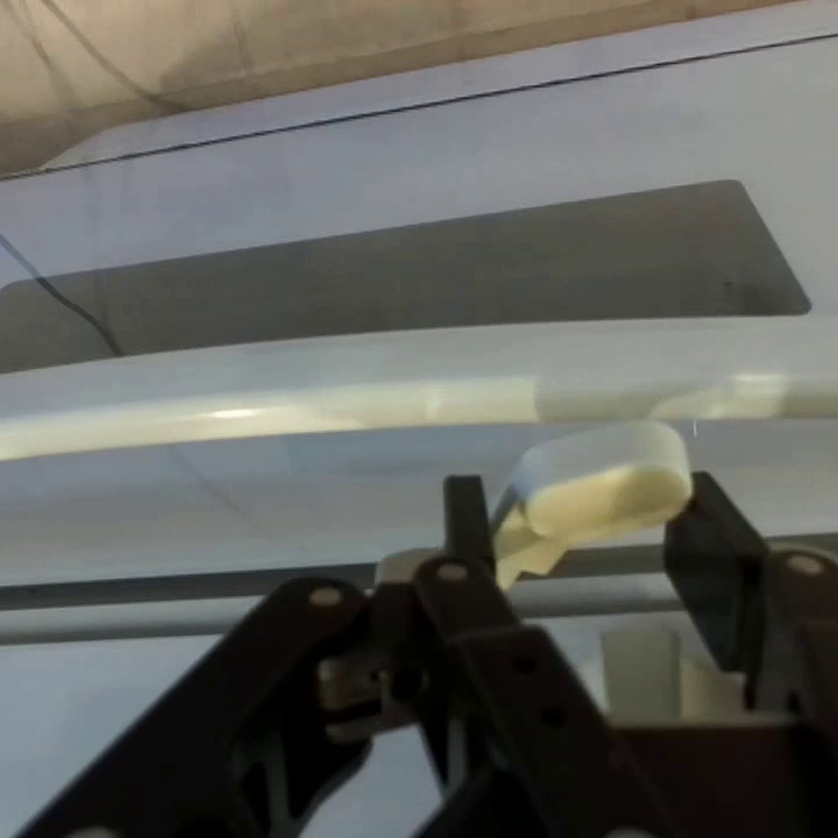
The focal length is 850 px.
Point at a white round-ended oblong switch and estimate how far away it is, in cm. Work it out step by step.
Position in the image: (605, 478)
Edge pixels: (559, 439), (602, 539)
Span in the image = sqrt((602 - 559)**2 + (539 - 439)**2) = 109 px
Actual span ~ 2.1 cm
Depth = focal length * actual span / span in the image = 850 * 2.1 / 109 = 16.4 cm
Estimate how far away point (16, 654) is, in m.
0.216
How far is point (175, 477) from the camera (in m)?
0.288
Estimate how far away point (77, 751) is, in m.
0.188
